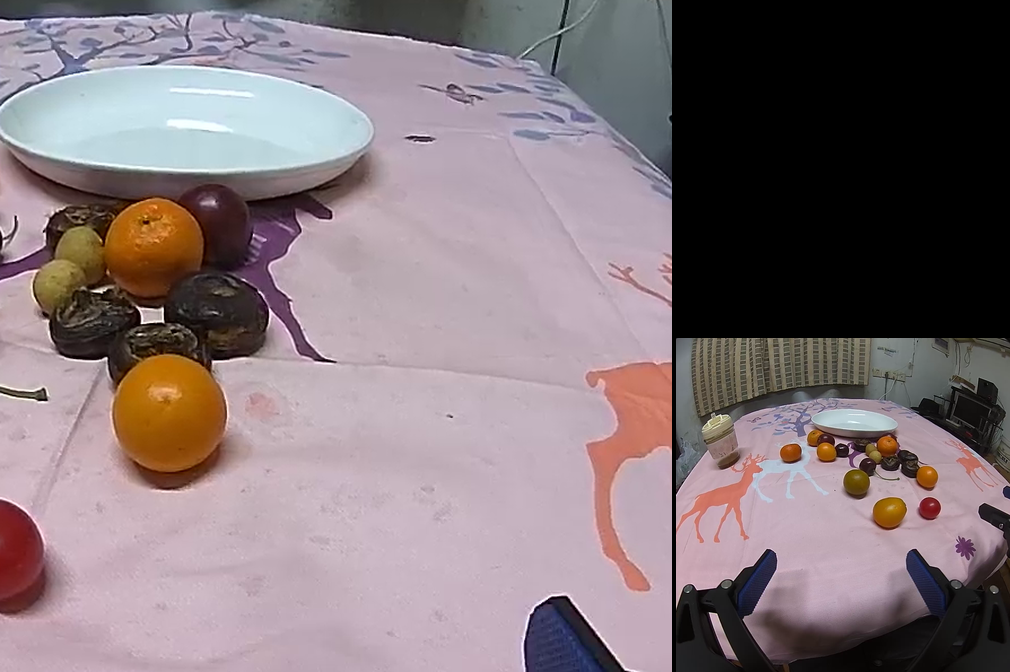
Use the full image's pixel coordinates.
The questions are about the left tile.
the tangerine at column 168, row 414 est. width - 36 mm
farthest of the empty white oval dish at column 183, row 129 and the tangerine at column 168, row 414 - The empty white oval dish
